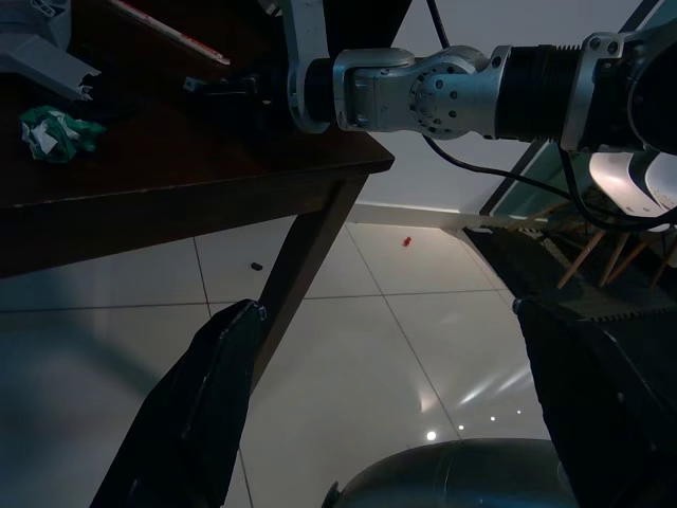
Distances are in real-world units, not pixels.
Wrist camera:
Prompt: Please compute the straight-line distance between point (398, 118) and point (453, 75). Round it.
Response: I get 0.05 meters.

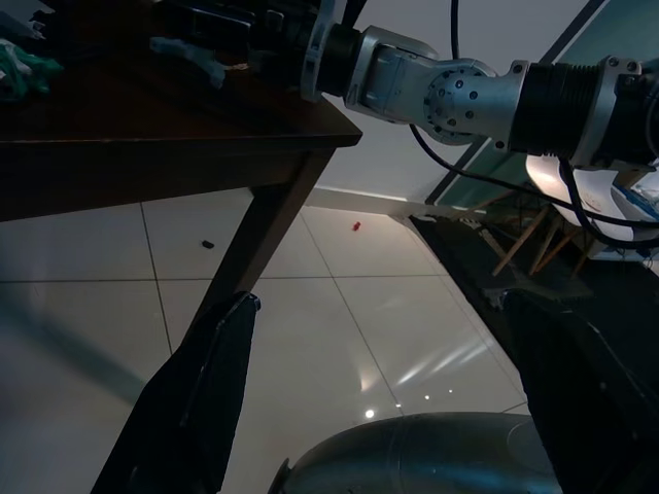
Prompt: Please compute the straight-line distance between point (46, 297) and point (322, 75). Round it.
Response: I get 0.83 meters.

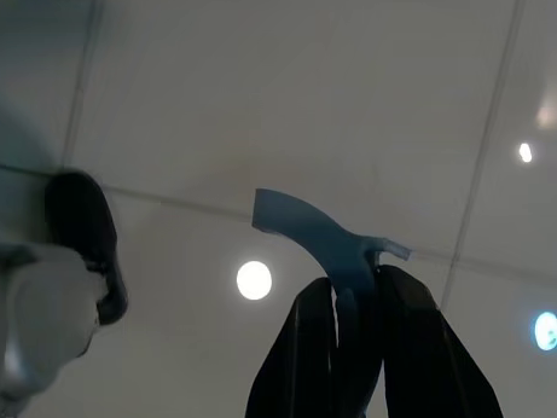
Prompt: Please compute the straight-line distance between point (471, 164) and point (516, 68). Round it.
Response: I get 0.17 meters.

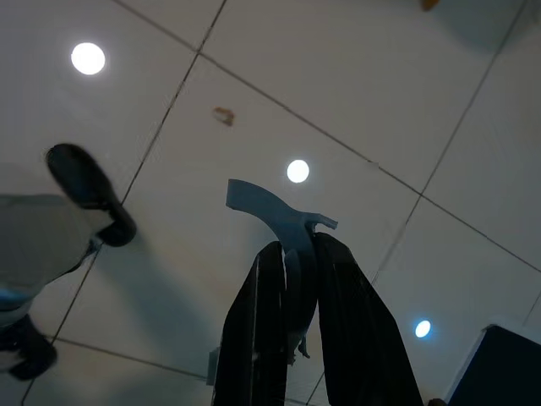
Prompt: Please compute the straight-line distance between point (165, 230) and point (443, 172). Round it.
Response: I get 0.67 meters.

